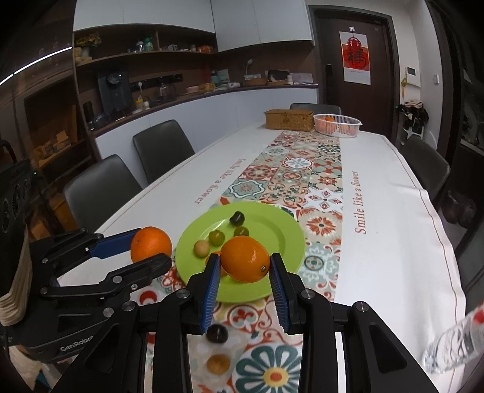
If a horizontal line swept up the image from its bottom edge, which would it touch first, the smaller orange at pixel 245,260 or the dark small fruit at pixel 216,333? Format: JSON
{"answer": "the dark small fruit"}

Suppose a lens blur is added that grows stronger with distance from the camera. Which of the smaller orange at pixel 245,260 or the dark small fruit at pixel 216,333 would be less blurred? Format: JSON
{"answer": "the smaller orange"}

